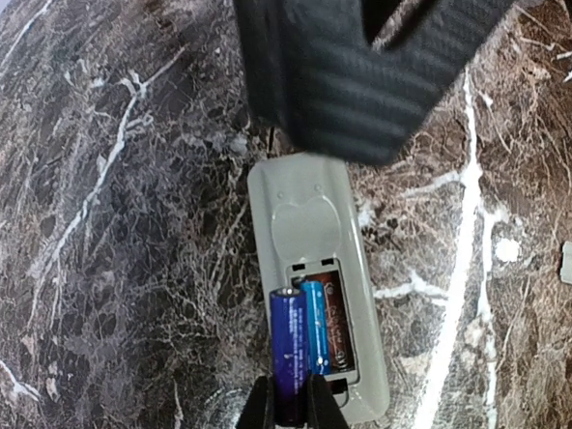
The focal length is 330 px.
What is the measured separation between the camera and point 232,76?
0.20m

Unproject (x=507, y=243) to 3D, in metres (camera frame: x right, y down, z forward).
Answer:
(0.121, 0.016, 0.153)

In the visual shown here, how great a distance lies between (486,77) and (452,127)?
0.05 meters

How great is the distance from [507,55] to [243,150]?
0.20 m

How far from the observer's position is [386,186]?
0.17m

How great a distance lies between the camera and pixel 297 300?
0.08 m

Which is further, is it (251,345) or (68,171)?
(68,171)

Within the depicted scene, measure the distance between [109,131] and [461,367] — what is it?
0.841ft

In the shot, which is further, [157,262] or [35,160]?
[35,160]

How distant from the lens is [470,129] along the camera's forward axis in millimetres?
171

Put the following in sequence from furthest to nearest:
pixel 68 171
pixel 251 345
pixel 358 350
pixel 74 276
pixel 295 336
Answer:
pixel 68 171, pixel 74 276, pixel 251 345, pixel 358 350, pixel 295 336

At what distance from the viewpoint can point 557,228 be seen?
15.0 cm

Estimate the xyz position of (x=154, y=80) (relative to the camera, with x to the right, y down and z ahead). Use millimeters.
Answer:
(-92, -93, 206)

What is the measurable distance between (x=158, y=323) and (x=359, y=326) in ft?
0.35

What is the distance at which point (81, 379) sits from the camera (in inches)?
6.33

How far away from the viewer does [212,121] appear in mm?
191

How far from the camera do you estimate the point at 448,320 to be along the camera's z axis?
14.8 cm

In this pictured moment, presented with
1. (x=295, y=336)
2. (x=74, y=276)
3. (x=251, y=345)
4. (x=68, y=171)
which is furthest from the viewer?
(x=68, y=171)

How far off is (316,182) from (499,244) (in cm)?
10.6

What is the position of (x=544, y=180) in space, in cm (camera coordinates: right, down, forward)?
(15.6, -2.0, 15.8)

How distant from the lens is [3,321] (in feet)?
0.58

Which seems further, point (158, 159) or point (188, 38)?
point (188, 38)

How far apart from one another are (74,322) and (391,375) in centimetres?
18.5
